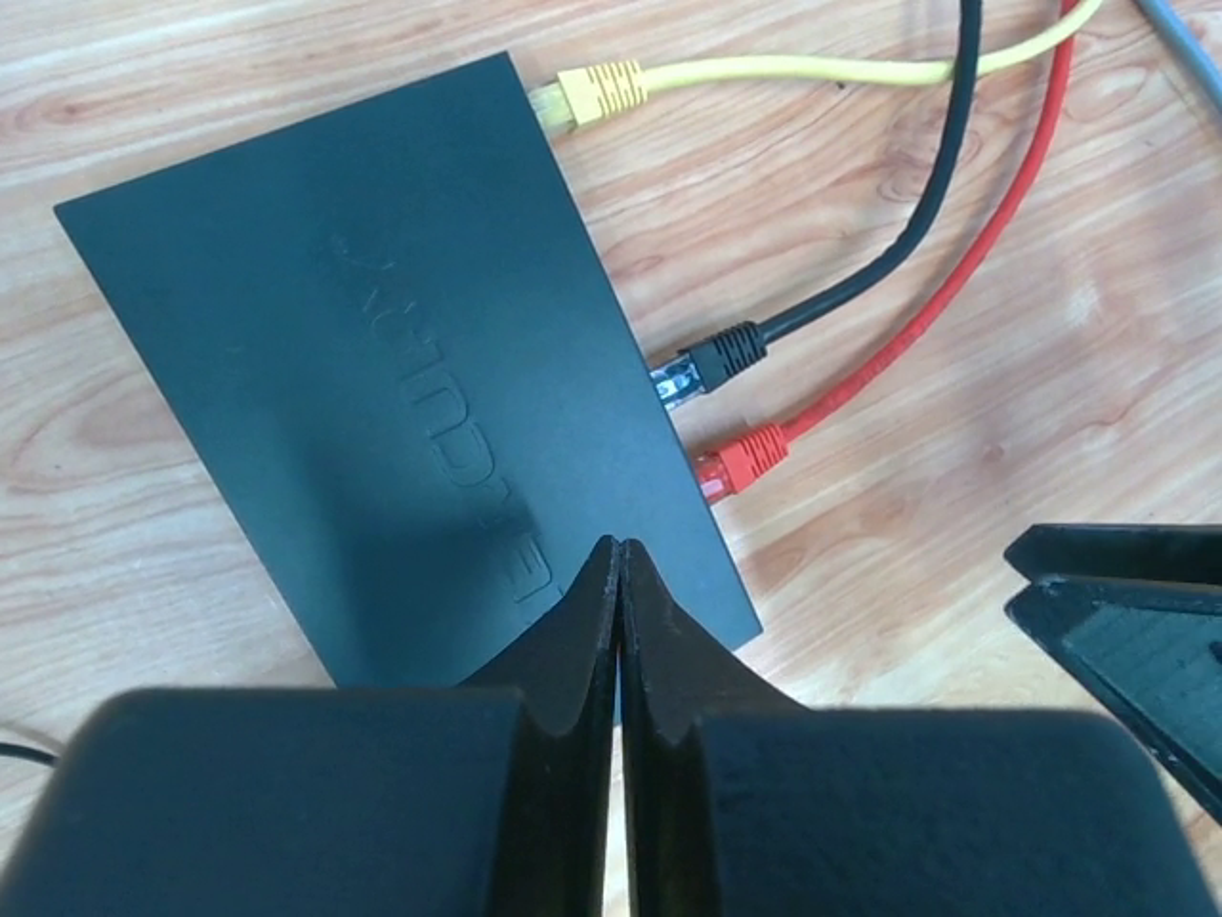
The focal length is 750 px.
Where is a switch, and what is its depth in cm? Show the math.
Position in the image: (384, 363)
Opposite edges: (227, 503), (626, 324)
Size in the image = √((626 - 227)² + (503 - 324)²) = 437 px
Physical size ≈ 9.7 cm
Depth = focal length · physical size / size in the image = 750 · 9.7 / 437 = 16.6 cm
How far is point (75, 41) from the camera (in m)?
0.161
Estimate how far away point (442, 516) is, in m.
0.169
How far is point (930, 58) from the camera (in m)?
0.239
